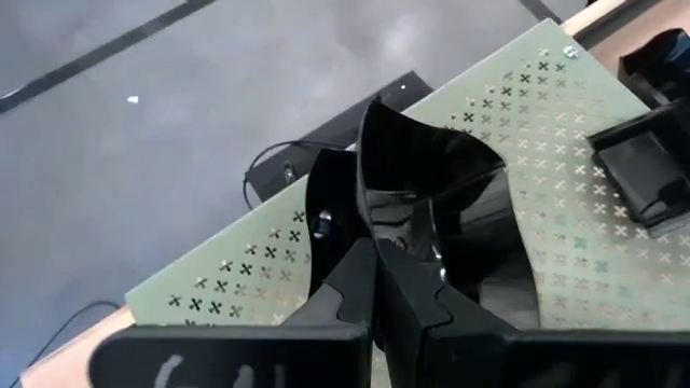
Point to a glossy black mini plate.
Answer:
(432, 184)

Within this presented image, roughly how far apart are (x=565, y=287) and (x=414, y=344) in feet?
0.513

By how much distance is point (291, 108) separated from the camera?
1.376 meters

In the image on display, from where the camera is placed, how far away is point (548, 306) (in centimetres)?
18.1

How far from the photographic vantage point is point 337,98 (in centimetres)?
138.5

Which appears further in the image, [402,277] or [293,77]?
[293,77]

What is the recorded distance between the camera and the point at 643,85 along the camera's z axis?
0.377 m

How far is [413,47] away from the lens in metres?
1.449

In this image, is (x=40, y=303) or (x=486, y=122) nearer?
(x=486, y=122)

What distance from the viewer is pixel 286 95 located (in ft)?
4.578

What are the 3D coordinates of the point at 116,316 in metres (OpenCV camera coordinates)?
(-0.217, 0.112, 0.325)

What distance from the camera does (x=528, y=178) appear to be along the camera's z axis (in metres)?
0.204

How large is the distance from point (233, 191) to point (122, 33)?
913 millimetres

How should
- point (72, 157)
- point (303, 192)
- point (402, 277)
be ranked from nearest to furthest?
point (402, 277) < point (303, 192) < point (72, 157)

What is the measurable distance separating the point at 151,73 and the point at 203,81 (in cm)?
22.7

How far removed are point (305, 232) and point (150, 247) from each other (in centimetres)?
123.5

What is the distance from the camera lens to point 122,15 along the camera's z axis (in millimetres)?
1530

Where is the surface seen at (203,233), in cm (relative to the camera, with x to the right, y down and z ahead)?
(-51.0, 12.8, 123.3)
